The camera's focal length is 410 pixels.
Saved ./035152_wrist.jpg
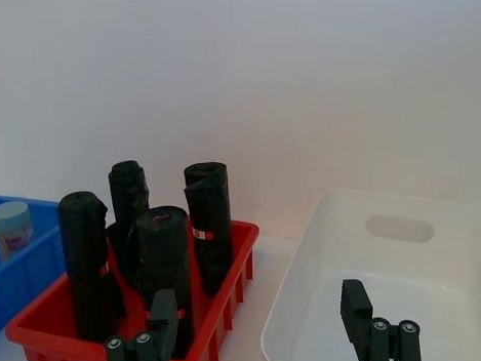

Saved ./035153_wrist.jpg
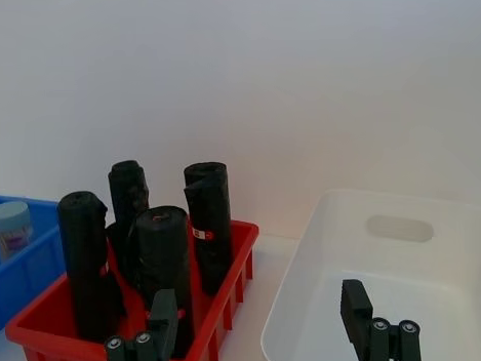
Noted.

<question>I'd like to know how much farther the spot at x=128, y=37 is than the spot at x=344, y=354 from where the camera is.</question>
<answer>by 6.5 in</answer>
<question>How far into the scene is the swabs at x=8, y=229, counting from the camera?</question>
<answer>Around 20.5 in.</answer>
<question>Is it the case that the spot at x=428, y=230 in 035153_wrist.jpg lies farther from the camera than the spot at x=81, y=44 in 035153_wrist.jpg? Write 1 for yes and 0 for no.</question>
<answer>0</answer>
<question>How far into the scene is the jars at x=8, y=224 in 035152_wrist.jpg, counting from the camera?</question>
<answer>Approximately 20.5 in.</answer>
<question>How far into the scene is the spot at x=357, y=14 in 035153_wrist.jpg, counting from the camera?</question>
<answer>Around 18.3 in.</answer>
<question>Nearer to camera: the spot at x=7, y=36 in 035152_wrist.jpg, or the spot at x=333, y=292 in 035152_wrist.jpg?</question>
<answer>The spot at x=333, y=292 in 035152_wrist.jpg.</answer>
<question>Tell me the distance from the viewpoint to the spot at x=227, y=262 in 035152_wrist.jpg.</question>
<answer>Roughly 18.4 in from the viewpoint.</answer>
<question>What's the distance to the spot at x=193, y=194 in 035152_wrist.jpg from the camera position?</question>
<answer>Depth: 16.9 in.</answer>
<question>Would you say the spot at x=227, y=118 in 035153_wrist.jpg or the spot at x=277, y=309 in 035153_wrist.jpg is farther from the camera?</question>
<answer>The spot at x=227, y=118 in 035153_wrist.jpg sits farther back.</answer>
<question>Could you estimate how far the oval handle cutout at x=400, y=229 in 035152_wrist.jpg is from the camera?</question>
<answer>I'd estimate 19.1 in.</answer>
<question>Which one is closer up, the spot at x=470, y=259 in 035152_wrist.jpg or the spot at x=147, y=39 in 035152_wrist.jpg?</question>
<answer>Pretty sure it's the spot at x=470, y=259 in 035152_wrist.jpg.</answer>
